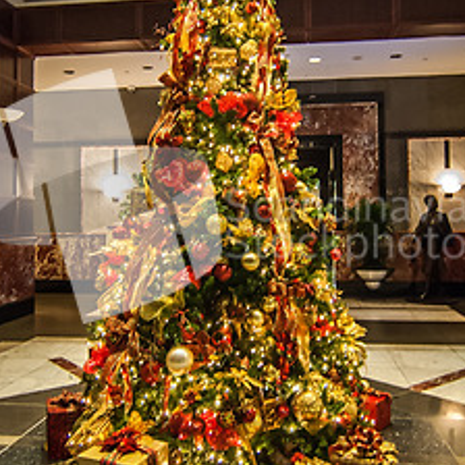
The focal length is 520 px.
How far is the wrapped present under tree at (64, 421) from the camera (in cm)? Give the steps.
Endpoints: (65, 391), (63, 459)
Real span ≈ 33.1 cm
Span in pixels = √((65 - 63)² + (459 - 391)²) = 68 px
Distance = focal length · real span / span in pixels = 520 · 33.1 / 68 = 253.1 cm
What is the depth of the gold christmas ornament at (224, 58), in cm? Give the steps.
Endpoints: (208, 58), (237, 58)
Real span ≈ 13.2 cm
Span in pixels = 237 - 208 = 29 px
Distance = focal length · real span / span in pixels = 520 · 13.2 / 29 = 236.7 cm
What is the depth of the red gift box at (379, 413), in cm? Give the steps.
Endpoints: (379, 390), (379, 431)
Real span ≈ 22.6 cm
Span in pixels = 431 - 390 = 41 px
Distance = focal length · real span / span in pixels = 520 · 22.6 / 41 = 286.6 cm
